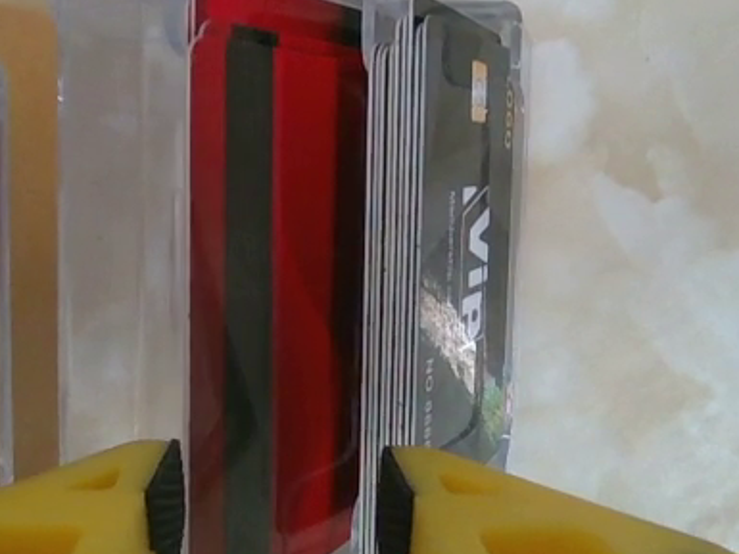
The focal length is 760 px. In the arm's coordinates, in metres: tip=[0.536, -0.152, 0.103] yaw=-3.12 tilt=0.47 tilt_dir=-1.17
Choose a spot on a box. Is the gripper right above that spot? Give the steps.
Box: at (96, 221)
Going straight down, the gripper lands at: (308, 425)
Gap right in the picture ≈ -0.061 m
Gap up in the picture ≈ 0.028 m
Picture right, in the arm's axes = (cos(yaw), sin(yaw)) = (cos(-3.12), sin(-3.12)) = (-1.000, -0.022)
Picture up, in the arm's axes = (-sin(yaw), cos(yaw)) = (0.022, -1.000)
Move = gap right × picture right + gap up × picture up = -0.061 × (-1.000, -0.022) + 0.028 × (0.022, -1.000) = (0.062, -0.027) m
Goal = tip + move = (0.536, -0.152) + (0.062, -0.027) = (0.598, -0.179) m
Distance to move = √(0.062² + (-0.027)²) = 0.068 m
Lined up (within 0.02 m)? 0.068 ≥ 0.02, so no
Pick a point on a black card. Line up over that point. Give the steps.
Black card: at (461, 277)
Going straight down, the gripper lands at: (308, 425)
Gap right in the picture ≈ 0.023 m
Gap up in the picture ≈ 0.020 m
Picture right, in the arm's axes = (cos(yaw), sin(yaw)) = (cos(-3.12), sin(-3.12)) = (-1.000, -0.022)
Picture up, in the arm's axes = (-sin(yaw), cos(yaw)) = (0.022, -1.000)
Move = gap right × picture right + gap up × picture up = 0.023 × (-1.000, -0.022) + 0.020 × (0.022, -1.000) = (-0.023, -0.021) m
Goal = tip + move = (0.536, -0.152) + (-0.023, -0.021) = (0.513, -0.173) m
Distance to move = √((-0.023)² + (-0.021)²) = 0.031 m
Lined up before the move (within 0.02 m)? 0.031 ≥ 0.02, so no
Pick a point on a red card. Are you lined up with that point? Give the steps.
Red card: at (288, 315)
Going straight down, the gripper lands at: (308, 425)
Gap right in the picture ≈ -0.003 m
Gap up in the picture ≈ 0.017 m
Picture right, in the arm's axes = (cos(yaw), sin(yaw)) = (cos(-3.12), sin(-3.12)) = (-1.000, -0.022)
Picture up, in the arm's axes = (-sin(yaw), cos(yaw)) = (0.022, -1.000)
Move = gap right × picture right + gap up × picture up = -0.003 × (-1.000, -0.022) + 0.017 × (0.022, -1.000) = (0.003, -0.017) m
Goal = tip + move = (0.536, -0.152) + (0.003, -0.017) = (0.539, -0.169) m
Distance to move = √(0.003² + (-0.017)²) = 0.017 m
Lined up (within 0.02 m)? 0.017 < 0.02, so yes
